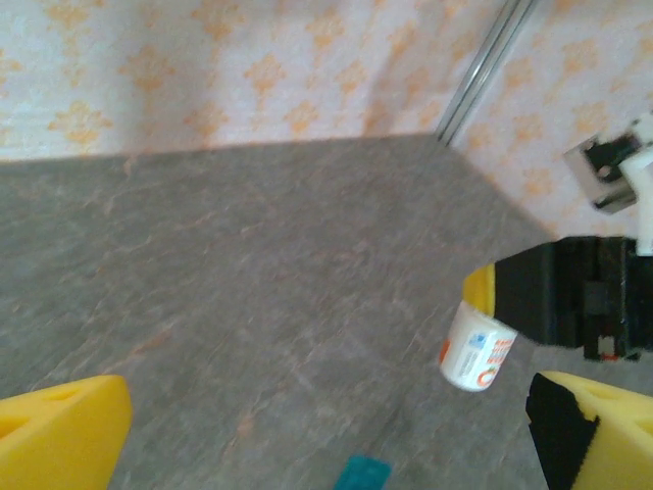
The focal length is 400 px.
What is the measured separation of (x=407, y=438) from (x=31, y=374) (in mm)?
290

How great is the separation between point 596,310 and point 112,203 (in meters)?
0.420

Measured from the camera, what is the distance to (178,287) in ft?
1.204

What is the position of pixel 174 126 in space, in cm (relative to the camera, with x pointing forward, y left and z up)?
(48.9, 17.9, 14.7)

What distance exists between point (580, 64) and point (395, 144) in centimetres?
29.8

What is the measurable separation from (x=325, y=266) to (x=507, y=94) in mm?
502

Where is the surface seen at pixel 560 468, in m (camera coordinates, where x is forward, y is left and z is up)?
(0.082, -0.049, -0.046)

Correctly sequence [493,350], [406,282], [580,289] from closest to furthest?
[580,289] < [493,350] < [406,282]

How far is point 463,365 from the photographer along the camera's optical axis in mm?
296

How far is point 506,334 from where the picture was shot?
0.905ft

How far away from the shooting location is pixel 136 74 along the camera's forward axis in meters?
0.421

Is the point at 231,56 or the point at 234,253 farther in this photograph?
the point at 231,56

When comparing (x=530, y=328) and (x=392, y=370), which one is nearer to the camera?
(x=530, y=328)

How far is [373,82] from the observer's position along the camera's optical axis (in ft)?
2.034

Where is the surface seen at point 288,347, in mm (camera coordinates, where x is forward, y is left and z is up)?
(358, 30, -91)

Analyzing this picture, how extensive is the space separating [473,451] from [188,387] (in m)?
0.245

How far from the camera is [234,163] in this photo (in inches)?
20.56

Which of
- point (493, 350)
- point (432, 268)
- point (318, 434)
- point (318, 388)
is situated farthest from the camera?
point (432, 268)

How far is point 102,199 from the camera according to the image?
0.413 meters

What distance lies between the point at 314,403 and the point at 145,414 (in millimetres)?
129

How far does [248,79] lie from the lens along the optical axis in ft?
1.636

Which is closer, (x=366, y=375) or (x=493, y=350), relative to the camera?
(x=493, y=350)

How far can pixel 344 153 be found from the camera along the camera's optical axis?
2.062ft
